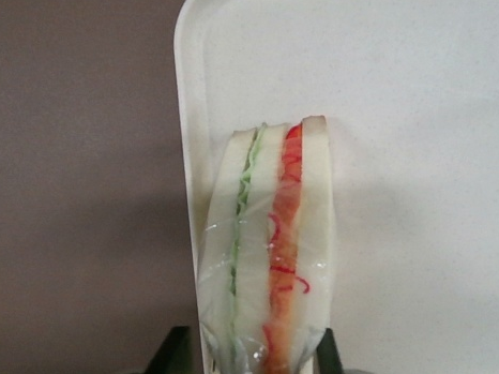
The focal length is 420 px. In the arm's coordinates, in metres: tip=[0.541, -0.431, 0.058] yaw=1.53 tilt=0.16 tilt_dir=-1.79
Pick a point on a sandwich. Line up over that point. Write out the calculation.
Sandwich: pixel (266, 271)
Going straight down, the gripper lands at: (253, 346)
Gap right in the picture ≈ 0.008 m
Gap up in the picture ≈ 0.034 m
Picture right, in the arm's axes = (cos(yaw), sin(yaw)) = (cos(1.53), sin(1.53)) = (0.041, 0.999)
Picture up, in the arm's axes = (-sin(yaw), cos(yaw)) = (-0.999, 0.041)
Move = gap right * picture right + gap up * picture up = 0.008 * (0.041, 0.999) + 0.034 * (-0.999, 0.041) = (-0.034, 0.009) m
Target = tip + move = (0.541, -0.431) + (-0.034, 0.009) = (0.507, -0.422) m
Length of the move = sqrt((-0.034)^2 + 0.009^2) = 0.035 m
Lined up to begin with (within 0.02 m)? 0.035 >= 0.02, so no
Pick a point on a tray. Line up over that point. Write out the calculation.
Tray: pixel (474, 113)
Going straight down, the gripper lands at: (253, 346)
Gap right in the picture ≈ 0.092 m
Gap up in the picture ≈ 0.093 m
Picture right, in the arm's axes = (cos(yaw), sin(yaw)) = (cos(1.53), sin(1.53)) = (0.041, 0.999)
Picture up, in the arm's axes = (-sin(yaw), cos(yaw)) = (-0.999, 0.041)
Move = gap right * picture right + gap up * picture up = 0.092 * (0.041, 0.999) + 0.093 * (-0.999, 0.041) = (-0.089, 0.096) m
Target = tip + move = (0.541, -0.431) + (-0.089, 0.096) = (0.452, -0.335) m
Length of the move = sqrt((-0.089)^2 + 0.096^2) = 0.131 m
Lined up to begin with (within 0.02 m)? 0.131 >= 0.02, so no
